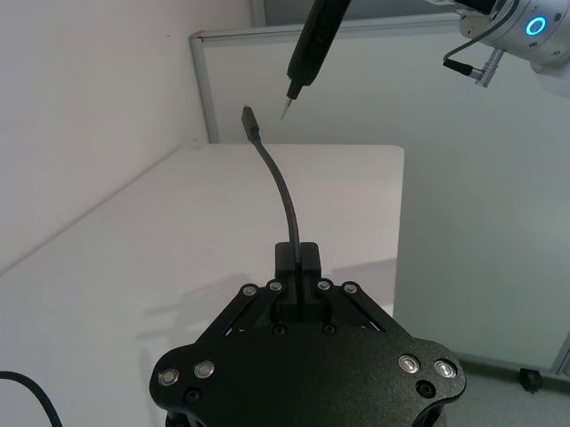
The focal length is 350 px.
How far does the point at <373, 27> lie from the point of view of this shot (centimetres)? 77.9 centimetres
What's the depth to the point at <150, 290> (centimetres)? 43.0 centimetres
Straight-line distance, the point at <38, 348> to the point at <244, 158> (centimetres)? 57.2 centimetres
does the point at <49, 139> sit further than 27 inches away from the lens no
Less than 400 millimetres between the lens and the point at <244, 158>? no
